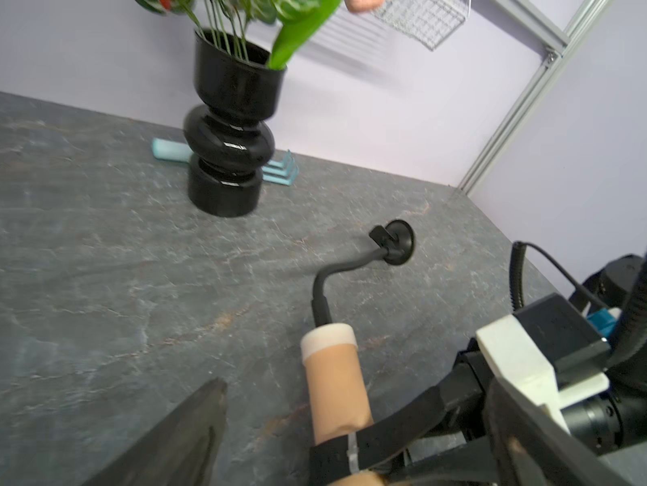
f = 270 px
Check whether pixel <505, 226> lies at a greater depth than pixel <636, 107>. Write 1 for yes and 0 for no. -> 1
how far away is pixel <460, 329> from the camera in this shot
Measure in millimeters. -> 376
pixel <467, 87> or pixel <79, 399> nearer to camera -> pixel <79, 399>
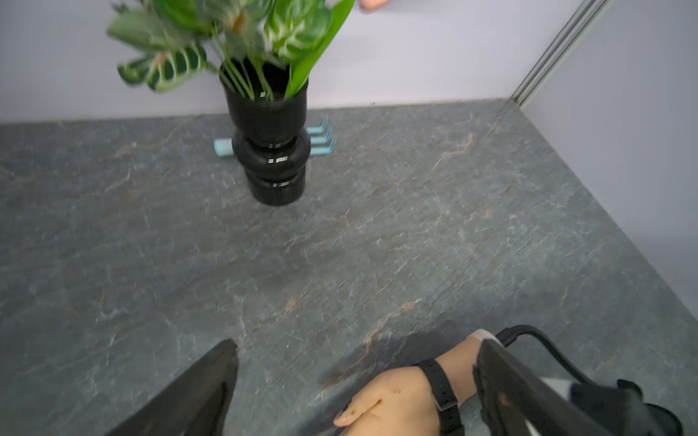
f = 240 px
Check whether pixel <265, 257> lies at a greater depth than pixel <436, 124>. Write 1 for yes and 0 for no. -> 0
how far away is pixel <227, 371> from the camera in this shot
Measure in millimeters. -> 94
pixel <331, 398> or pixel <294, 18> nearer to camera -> pixel <294, 18>
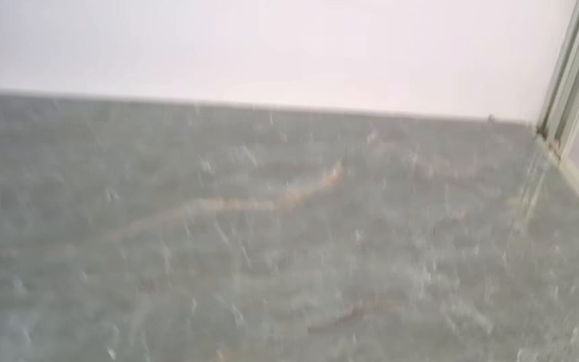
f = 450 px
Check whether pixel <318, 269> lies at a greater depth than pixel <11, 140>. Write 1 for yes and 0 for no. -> 0
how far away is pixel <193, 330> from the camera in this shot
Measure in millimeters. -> 265
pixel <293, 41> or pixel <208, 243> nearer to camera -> pixel <208, 243>
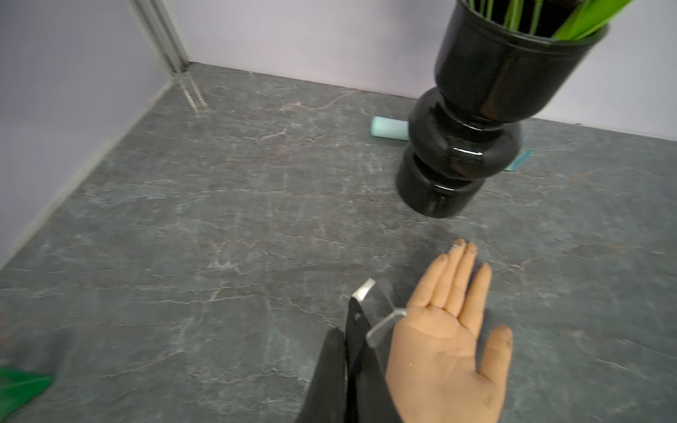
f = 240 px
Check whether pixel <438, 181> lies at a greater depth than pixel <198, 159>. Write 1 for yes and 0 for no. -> 0
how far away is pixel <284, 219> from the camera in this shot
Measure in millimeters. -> 277
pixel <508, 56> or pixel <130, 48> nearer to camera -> pixel <508, 56>
